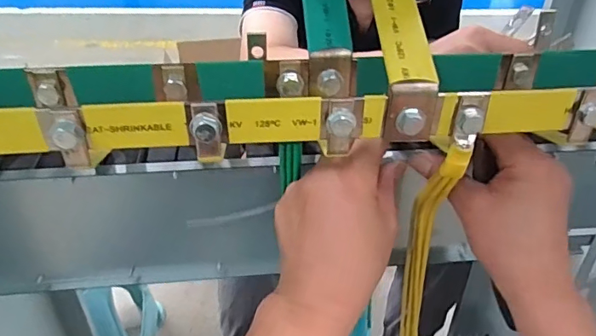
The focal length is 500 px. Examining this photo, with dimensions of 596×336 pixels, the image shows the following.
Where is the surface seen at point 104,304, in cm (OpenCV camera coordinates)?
(-40.3, 28.4, 104.1)

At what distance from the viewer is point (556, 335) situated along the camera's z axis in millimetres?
303

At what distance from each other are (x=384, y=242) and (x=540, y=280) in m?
0.102

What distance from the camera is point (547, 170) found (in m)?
0.339

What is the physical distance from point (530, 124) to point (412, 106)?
0.286 ft

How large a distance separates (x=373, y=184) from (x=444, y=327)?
64.2 cm

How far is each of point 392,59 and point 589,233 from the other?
0.329m

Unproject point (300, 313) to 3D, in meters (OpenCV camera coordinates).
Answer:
(0.001, 0.092, 0.317)

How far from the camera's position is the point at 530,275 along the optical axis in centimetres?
32.0

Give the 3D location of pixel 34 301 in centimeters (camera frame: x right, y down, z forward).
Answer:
(-35.6, 18.0, 67.8)

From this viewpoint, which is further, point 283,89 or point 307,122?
point 283,89

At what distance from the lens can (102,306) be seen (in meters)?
1.038

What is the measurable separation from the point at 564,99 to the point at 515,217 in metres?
0.083

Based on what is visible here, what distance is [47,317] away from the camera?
28.38 inches

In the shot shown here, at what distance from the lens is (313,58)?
1.086ft

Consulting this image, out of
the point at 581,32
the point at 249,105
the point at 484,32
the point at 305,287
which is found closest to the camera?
the point at 249,105

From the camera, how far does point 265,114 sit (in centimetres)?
30.0

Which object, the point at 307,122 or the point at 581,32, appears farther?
the point at 581,32

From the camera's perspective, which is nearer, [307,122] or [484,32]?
[307,122]

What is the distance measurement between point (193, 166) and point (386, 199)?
6.11 inches

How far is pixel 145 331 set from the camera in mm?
1216

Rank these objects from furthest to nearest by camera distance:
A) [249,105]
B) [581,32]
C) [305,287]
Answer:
[581,32] → [305,287] → [249,105]

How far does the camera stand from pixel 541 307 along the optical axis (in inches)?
12.29
